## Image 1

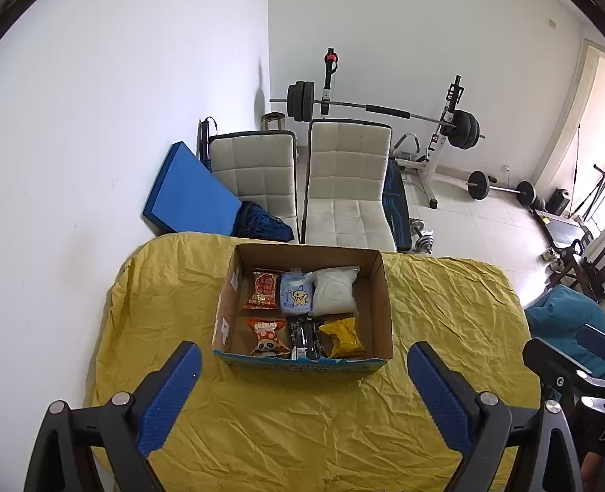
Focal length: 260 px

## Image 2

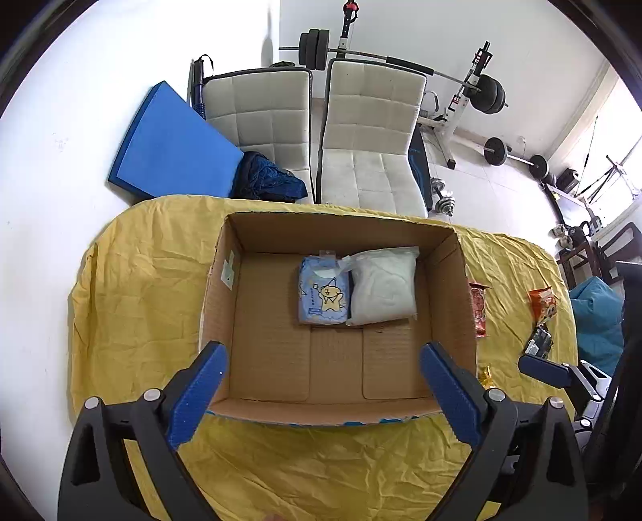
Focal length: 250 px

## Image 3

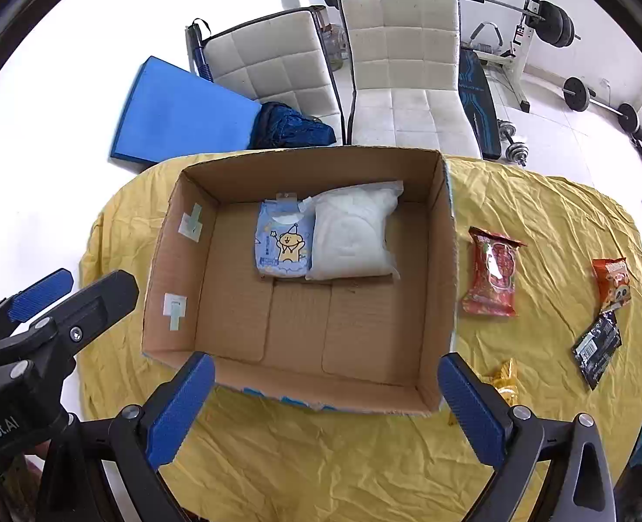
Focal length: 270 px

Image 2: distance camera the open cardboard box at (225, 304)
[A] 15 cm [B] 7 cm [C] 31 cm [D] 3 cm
[C]
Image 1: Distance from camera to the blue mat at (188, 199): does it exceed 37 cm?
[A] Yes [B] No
[A]
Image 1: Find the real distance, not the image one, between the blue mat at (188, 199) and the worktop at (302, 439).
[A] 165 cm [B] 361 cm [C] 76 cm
[C]
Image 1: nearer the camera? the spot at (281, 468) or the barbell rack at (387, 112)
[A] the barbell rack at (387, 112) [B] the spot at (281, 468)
[B]
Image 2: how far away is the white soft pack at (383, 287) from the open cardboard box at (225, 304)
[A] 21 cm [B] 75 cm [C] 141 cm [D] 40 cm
[A]
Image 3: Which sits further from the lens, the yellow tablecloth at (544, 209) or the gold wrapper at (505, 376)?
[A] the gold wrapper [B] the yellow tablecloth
[B]
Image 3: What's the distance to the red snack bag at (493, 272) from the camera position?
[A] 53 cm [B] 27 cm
[B]
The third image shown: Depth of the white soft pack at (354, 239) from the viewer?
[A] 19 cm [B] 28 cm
[B]
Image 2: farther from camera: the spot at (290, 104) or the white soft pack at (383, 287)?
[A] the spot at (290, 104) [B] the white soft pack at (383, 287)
[A]
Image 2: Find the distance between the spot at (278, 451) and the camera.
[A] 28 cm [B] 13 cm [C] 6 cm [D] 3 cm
[A]
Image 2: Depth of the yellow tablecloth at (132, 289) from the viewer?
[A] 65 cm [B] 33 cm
[B]
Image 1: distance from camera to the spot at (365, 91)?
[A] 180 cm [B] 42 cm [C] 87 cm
[A]
